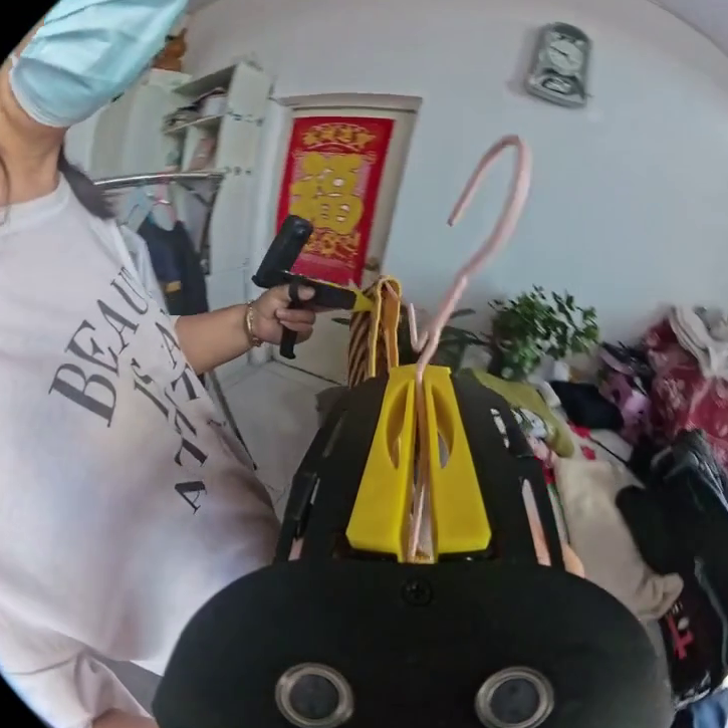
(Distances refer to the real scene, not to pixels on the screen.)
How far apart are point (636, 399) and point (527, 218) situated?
43.79 inches

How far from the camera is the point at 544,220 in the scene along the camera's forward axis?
1.219m

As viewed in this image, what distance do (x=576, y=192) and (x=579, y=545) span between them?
5.450ft

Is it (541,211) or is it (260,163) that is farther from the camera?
(260,163)

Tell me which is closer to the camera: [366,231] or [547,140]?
[547,140]

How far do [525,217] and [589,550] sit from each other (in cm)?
157.2

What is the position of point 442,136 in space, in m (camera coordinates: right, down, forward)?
(0.393, -1.313, 1.271)

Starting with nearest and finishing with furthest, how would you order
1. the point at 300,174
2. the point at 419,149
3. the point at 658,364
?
the point at 658,364 → the point at 419,149 → the point at 300,174

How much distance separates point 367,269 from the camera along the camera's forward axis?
198.1cm

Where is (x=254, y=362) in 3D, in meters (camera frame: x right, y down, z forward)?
(-1.077, -0.015, 2.694)

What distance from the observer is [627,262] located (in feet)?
3.533

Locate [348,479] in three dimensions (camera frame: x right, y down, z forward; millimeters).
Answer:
(-5, 31, 72)

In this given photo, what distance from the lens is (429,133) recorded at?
4.254ft

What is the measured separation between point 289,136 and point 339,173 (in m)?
0.542

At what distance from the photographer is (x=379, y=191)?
1.692 metres

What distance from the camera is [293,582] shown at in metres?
0.047

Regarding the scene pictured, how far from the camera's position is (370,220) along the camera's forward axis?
5.925 ft

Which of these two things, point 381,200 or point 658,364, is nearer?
point 658,364

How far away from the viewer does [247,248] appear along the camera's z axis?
6.985 ft

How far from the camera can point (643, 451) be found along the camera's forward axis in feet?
2.781

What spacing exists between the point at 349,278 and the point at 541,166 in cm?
147.3

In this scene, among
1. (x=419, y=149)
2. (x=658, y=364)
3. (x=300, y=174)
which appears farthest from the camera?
(x=300, y=174)

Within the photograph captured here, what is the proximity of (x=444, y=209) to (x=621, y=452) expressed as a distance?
159.8 centimetres
